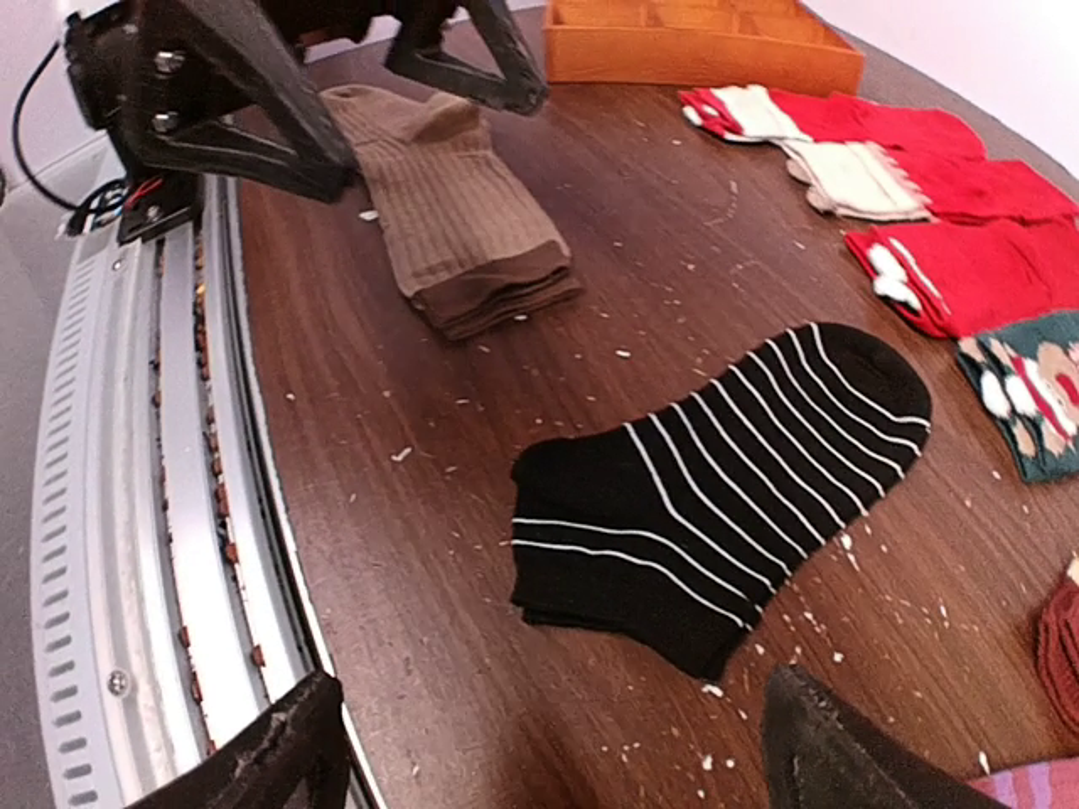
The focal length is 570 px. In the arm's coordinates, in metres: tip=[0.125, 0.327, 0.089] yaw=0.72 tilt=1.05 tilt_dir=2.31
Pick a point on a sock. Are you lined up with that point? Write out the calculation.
Sock: at (661, 526)
Where the gripper would land if lowered straight down: (567, 733)
Error right in the image ≈ 0.035 m
Error up in the image ≈ 0.068 m
Image right, in the arm's axes = (cos(yaw), sin(yaw)) = (cos(0.72), sin(0.72)) = (0.752, 0.659)
Image up, in the arm's axes = (-sin(yaw), cos(yaw)) = (-0.659, 0.752)
Move = error right × image right + error up × image up = 0.035 × (0.752, 0.659) + 0.068 × (-0.659, 0.752) = (-0.018, 0.074) m
New position = tip + move = (0.125, 0.327) + (-0.018, 0.074) = (0.107, 0.401) m
Length of the move = √((-0.018)² + 0.074²) = 0.076 m
Lined up (within 0.02 m)? 0.076 ≥ 0.02, so no
